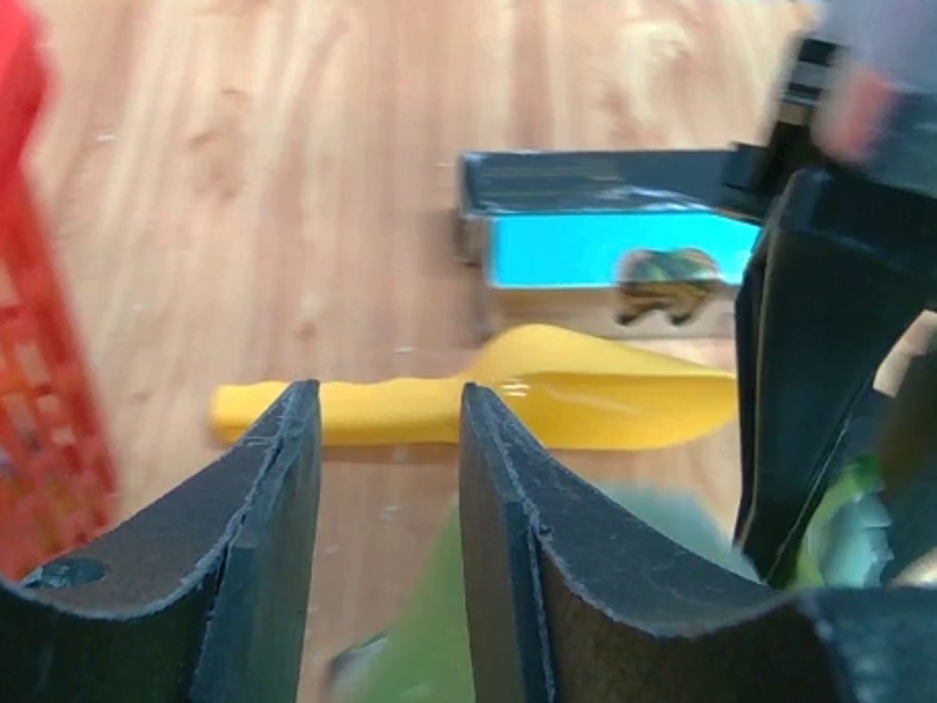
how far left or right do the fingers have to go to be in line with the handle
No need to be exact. Roughly 3 millimeters right for the handle.
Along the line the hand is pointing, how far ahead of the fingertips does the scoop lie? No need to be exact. 122 millimeters from the fingertips.
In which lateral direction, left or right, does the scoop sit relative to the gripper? From what I can see, right.
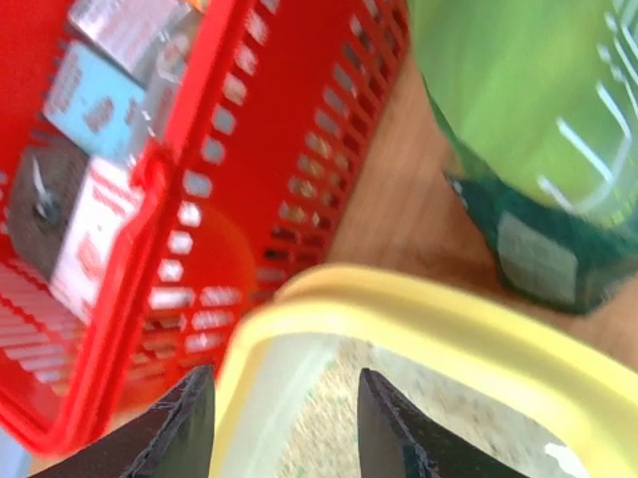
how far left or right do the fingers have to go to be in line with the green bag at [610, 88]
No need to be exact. Roughly 115 millimeters right for the green bag.
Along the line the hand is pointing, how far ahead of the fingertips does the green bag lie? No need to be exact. 109 millimeters from the fingertips.
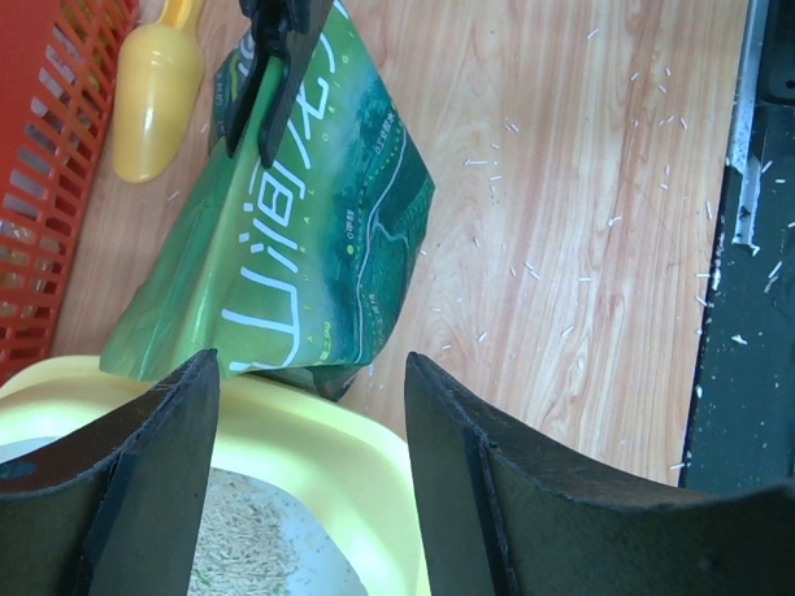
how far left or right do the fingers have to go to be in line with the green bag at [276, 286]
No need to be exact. Roughly 15 millimeters left for the green bag.
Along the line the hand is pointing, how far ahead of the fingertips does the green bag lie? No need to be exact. 68 millimeters from the fingertips.
